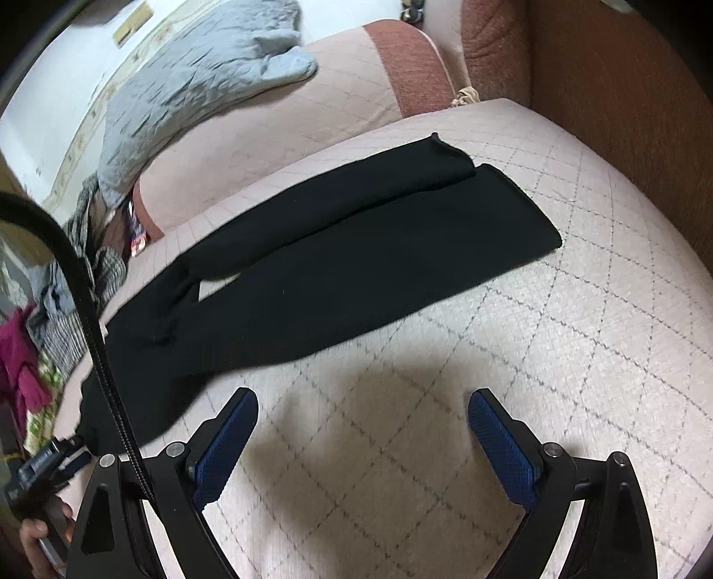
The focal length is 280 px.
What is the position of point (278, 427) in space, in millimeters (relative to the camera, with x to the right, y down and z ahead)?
(-45, 63, 143)

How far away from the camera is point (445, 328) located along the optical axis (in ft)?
0.457

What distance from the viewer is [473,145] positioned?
0.760 feet

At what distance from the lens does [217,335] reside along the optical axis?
0.619 feet

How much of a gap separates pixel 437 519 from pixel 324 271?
0.518 ft

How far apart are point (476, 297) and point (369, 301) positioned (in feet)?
0.198

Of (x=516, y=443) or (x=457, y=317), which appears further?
(x=457, y=317)

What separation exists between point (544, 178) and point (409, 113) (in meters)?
0.300

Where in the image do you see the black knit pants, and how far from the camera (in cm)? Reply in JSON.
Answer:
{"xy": [334, 267], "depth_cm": 17.9}

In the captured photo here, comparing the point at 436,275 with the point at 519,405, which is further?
the point at 436,275

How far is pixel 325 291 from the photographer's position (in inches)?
6.76

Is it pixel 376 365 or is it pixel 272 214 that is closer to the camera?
pixel 376 365

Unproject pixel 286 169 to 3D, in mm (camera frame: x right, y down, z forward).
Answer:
(-115, -237, 390)

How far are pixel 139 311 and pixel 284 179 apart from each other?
0.273 m

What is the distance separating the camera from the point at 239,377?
6.98 inches

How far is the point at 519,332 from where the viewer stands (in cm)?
12.1

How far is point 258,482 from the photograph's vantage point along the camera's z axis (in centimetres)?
12.6

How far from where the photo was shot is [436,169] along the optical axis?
18.6cm
